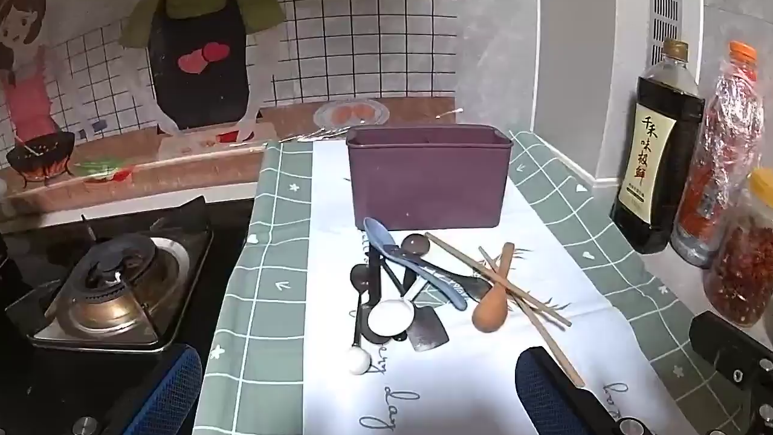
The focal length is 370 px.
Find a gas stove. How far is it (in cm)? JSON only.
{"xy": [81, 290], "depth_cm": 31.0}
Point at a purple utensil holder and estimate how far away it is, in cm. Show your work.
Position in the image: (414, 175)
Edge pixels: (351, 179), (507, 175)
Size in pixels = sqrt((507 - 351)^2 + (179 - 175)^2) = 156 px
Real size ≈ 18.1 cm
Depth = focal length * real size / size in pixels = 370 * 18.1 / 156 = 42.9 cm
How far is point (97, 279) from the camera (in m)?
0.33
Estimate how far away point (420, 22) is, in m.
0.48
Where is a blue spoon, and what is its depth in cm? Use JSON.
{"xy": [377, 235], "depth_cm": 41.3}
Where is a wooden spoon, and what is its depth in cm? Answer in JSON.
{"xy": [491, 312], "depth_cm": 30.6}
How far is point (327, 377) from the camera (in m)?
0.27
